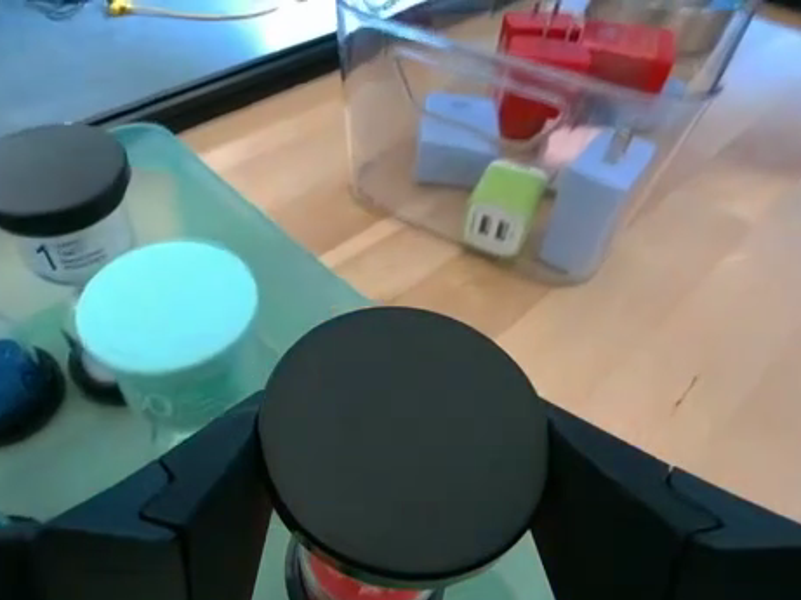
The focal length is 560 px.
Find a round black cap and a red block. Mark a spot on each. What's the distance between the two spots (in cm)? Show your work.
Round black cap: pixel (402, 418), depth ≈ 8.9 cm
Red block: pixel (631, 49), depth ≈ 33.7 cm
Offset across the image ≈ 24.4 cm
Depth offset = 33.7 - 8.9 = 24.8 cm
Total distance = √(offset across the image² + depth offset²) = √(24.4² + 24.8²) = 34.8 cm
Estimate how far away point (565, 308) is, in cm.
27.6
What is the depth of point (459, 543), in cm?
7.9
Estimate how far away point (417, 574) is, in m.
0.077
